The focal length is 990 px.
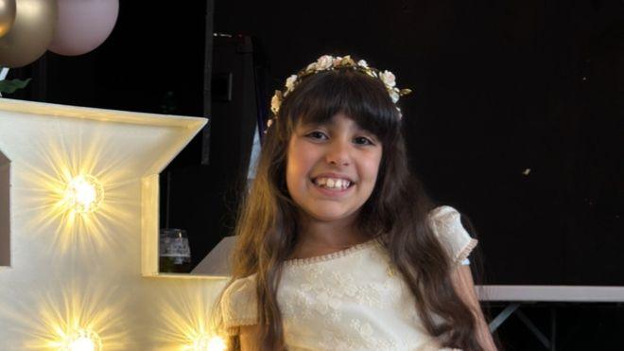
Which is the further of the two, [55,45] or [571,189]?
[571,189]

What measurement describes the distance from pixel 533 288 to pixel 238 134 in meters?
1.71

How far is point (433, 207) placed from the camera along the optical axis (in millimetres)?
2287

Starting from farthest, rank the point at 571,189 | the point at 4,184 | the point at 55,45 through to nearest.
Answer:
1. the point at 571,189
2. the point at 55,45
3. the point at 4,184

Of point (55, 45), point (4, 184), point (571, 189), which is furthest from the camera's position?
point (571, 189)

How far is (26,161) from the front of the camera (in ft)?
6.29

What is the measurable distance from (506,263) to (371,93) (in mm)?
2985

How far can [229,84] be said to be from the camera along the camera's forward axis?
453cm

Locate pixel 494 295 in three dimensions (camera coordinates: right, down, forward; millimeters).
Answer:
(672, 441, 3623)

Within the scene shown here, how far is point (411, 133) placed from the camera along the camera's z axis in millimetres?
4902

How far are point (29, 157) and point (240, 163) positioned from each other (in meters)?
2.72

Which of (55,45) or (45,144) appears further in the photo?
(55,45)

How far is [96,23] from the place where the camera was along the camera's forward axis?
252 centimetres

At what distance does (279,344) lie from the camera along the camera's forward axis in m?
2.12

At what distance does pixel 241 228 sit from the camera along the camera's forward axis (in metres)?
2.34

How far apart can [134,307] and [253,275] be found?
0.31 metres

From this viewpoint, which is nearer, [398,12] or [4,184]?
[4,184]

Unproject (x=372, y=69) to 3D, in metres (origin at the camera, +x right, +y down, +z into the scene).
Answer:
(0.14, -0.24, 2.21)

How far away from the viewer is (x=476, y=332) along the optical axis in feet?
6.97

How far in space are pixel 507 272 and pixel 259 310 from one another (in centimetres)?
294

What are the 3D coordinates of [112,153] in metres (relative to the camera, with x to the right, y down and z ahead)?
(-0.41, -0.04, 2.02)

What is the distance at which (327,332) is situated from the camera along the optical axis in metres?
2.10

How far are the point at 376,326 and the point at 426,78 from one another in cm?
300
